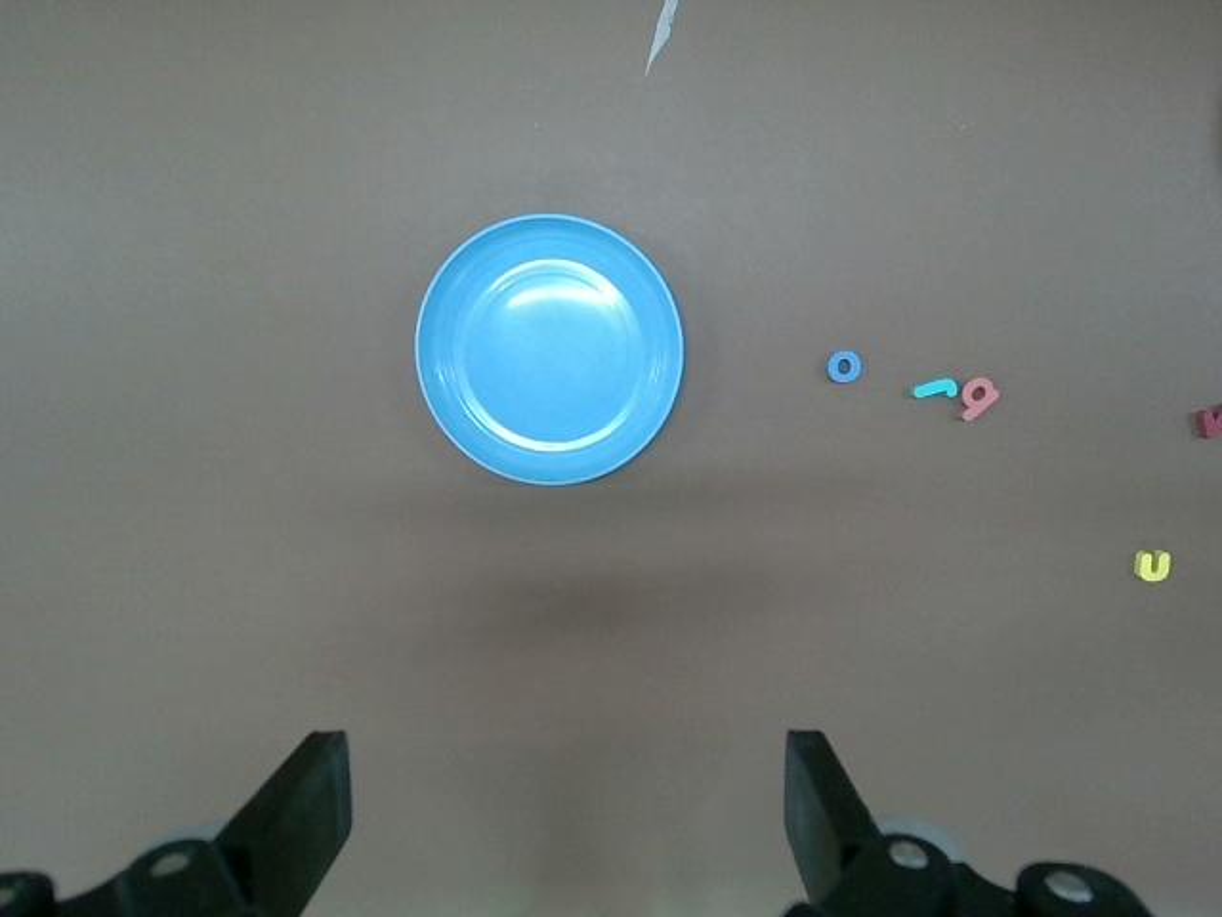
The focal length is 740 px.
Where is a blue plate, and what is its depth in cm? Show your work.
Pixel: (548, 335)
Opposite edges: (549, 214), (549, 484)
Apparent size = 484 − 214 = 270 px
True size ≈ 19.8 cm
Distance = focal length × true size ÷ apparent size = 740 × 19.8 ÷ 270 = 54.3 cm
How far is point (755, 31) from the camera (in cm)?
52.4
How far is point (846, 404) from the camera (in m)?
0.575
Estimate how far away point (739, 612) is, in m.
0.605
